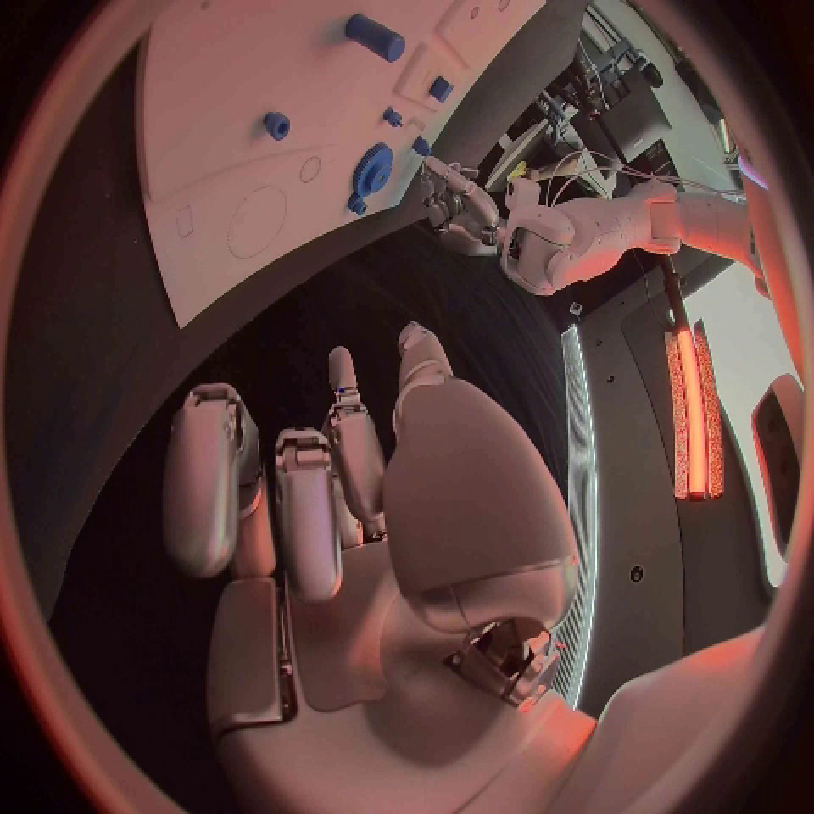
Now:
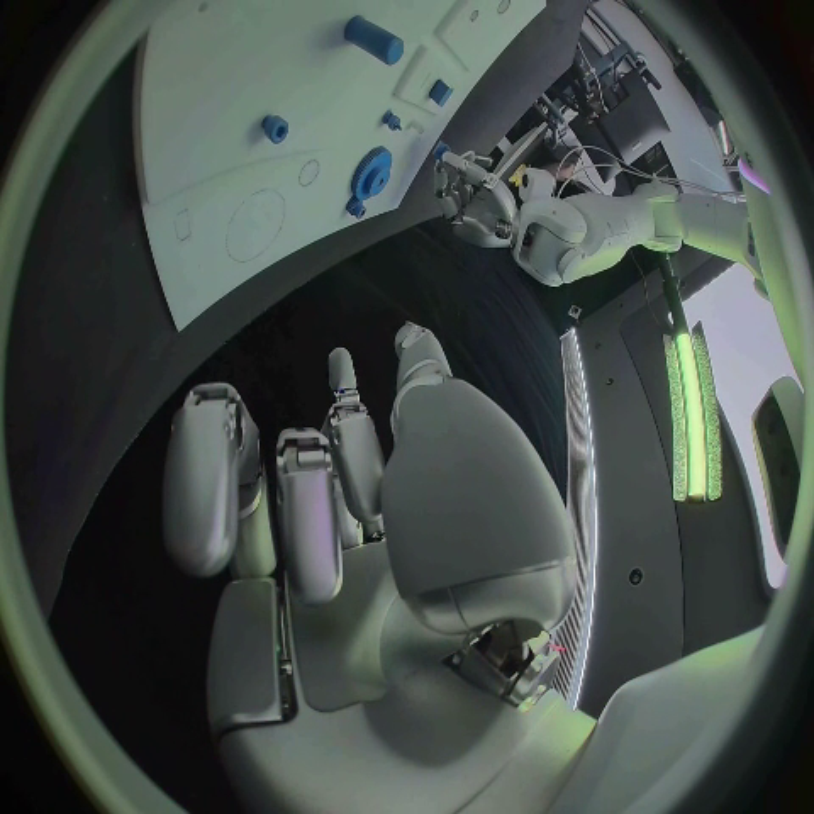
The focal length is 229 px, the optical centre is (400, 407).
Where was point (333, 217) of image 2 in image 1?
[334, 214]
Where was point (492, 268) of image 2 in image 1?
[492, 265]
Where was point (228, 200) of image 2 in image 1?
[229, 197]
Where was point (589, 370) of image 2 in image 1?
[590, 368]
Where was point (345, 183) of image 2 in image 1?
[346, 180]
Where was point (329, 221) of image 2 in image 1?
[331, 217]
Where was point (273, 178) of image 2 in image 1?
[275, 175]
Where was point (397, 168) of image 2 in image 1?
[398, 165]
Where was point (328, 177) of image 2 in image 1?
[329, 174]
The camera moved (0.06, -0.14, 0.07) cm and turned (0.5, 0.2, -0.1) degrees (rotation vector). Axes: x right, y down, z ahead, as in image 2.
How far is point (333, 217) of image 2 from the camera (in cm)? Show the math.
In image 1: (334, 214)
Lens distortion: too large to triangulate
Depth by eye ≈ 24.8 cm
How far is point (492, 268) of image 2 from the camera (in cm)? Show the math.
In image 1: (492, 265)
Lens distortion: too large to triangulate
Depth by eye ≈ 176.9 cm
